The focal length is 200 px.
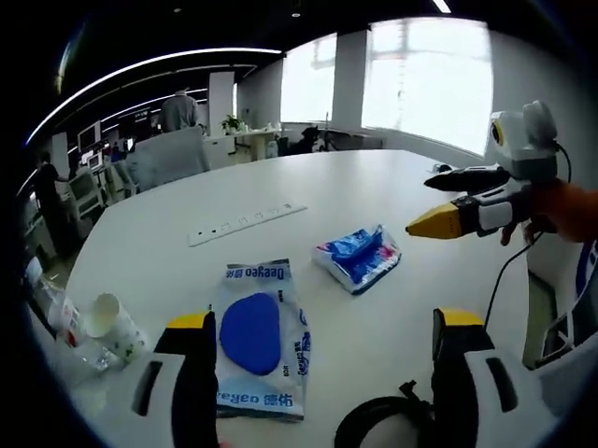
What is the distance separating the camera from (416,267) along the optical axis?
12.61 inches

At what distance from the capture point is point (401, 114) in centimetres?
199.1

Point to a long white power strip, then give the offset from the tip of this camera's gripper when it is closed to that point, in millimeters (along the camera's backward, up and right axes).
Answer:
(248, 224), offset (-294, 63, -151)

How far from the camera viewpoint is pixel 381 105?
213.8 centimetres

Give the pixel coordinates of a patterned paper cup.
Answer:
[116, 325]

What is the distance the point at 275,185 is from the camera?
630mm

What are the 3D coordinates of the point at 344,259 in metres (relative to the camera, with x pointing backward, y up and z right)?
(-0.290, -0.044, 0.040)

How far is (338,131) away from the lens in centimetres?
246.2

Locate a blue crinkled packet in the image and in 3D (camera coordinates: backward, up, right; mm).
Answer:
(358, 256), at (-309, -42, 65)

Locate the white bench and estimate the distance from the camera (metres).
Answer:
(373, 187), 0.664 metres

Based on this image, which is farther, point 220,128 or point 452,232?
point 220,128

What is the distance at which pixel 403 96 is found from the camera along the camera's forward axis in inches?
73.31

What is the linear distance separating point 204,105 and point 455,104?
5.726 metres

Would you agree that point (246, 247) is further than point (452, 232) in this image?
Yes

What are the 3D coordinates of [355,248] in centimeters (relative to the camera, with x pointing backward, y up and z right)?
(-33.4, -3.2, 6.5)

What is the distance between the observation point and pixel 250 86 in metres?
4.370

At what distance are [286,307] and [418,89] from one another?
258.3 centimetres

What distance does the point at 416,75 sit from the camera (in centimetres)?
159.2

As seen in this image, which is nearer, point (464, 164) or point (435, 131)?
point (464, 164)

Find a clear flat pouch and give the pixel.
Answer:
(256, 337)

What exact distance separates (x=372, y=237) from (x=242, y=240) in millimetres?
247

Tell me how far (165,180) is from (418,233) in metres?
1.210
